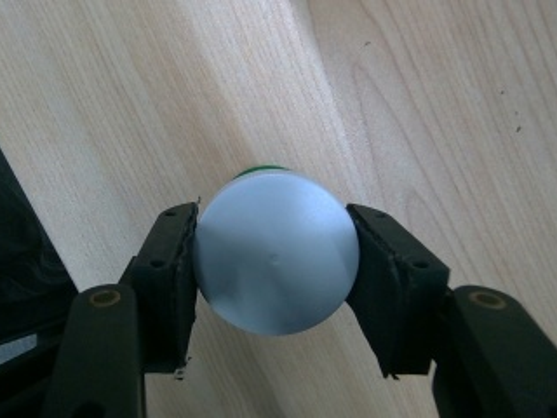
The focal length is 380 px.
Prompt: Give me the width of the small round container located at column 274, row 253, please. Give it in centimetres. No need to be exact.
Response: Side to side, the width of the small round container located at column 274, row 253 is about 4 cm.

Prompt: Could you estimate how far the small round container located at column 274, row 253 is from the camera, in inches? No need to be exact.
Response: Relative to the camera, the small round container located at column 274, row 253 sits at a depth of 3 in.

